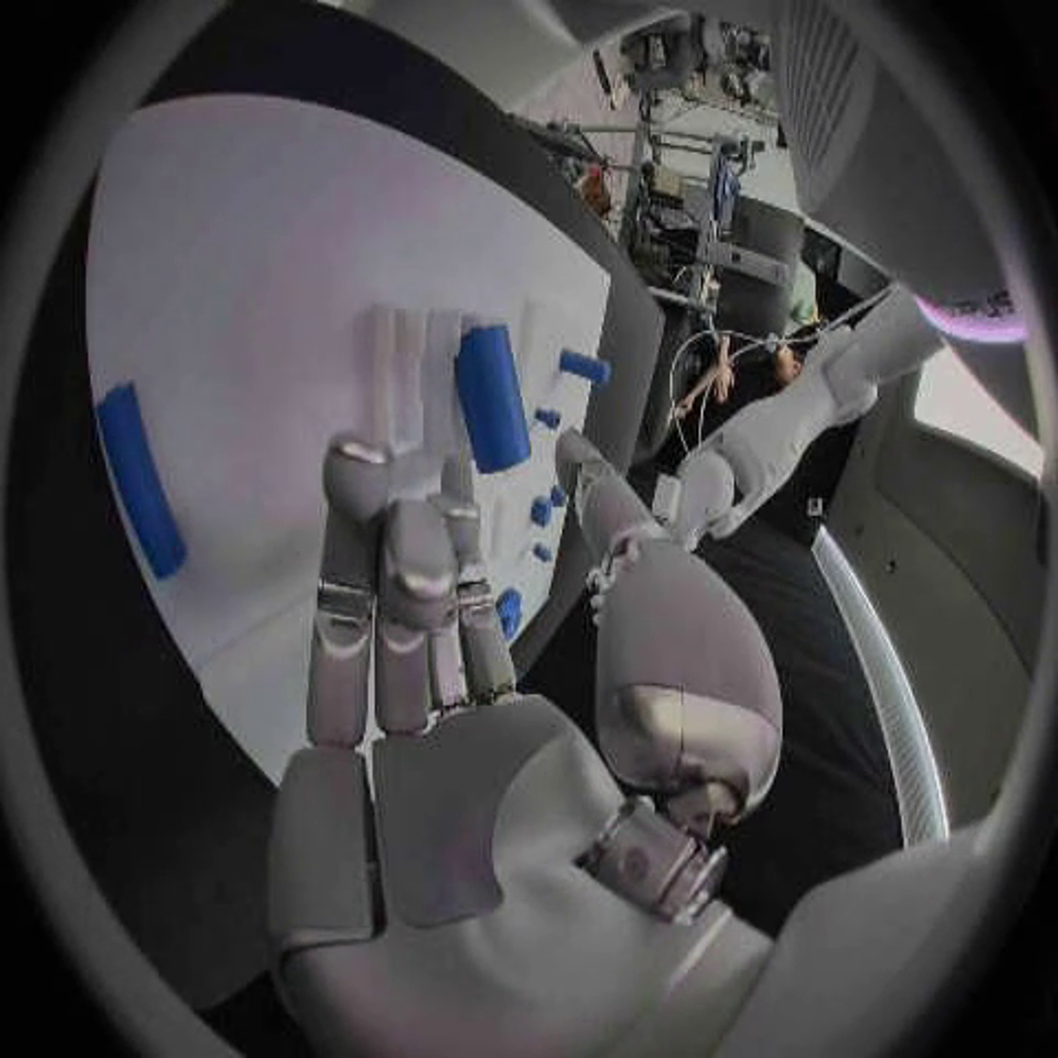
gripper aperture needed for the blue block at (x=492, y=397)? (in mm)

29 mm wide.

